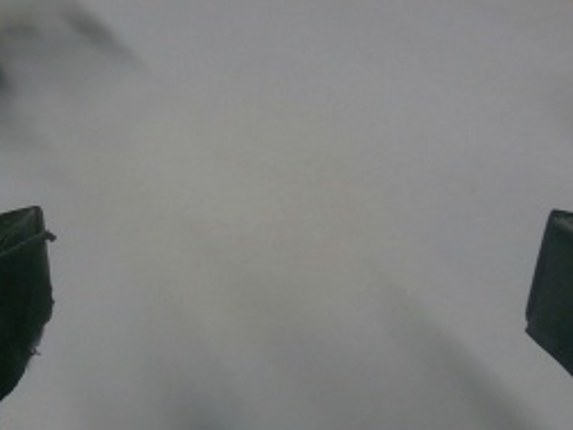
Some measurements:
Q1. How far does the spot at column 313, row 207 lie from the point of view of this shot?
A1. 24.9 centimetres.

Q2. Which of the spot at column 155, row 327 and the spot at column 177, row 227 is at the greater distance from the camera?
A2. The spot at column 177, row 227.

Q3. Looking at this photo, what's the depth of the spot at column 406, row 367?
A3. 19.4 centimetres.

Q4. How far does the spot at column 340, row 261 sit from the spot at column 372, row 211?
A4. 3.6 centimetres.

Q5. Could you tell me how far apart the spot at column 406, row 367 and the spot at column 313, row 207 really are?
A5. 8.9 centimetres.

Q6. Please give distance of the spot at column 73, row 204 from the spot at column 177, row 227.
A6. 5.8 centimetres.

Q7. Please tell me the depth of the spot at column 73, row 204 as seen from the camera.
A7. 24.3 centimetres.

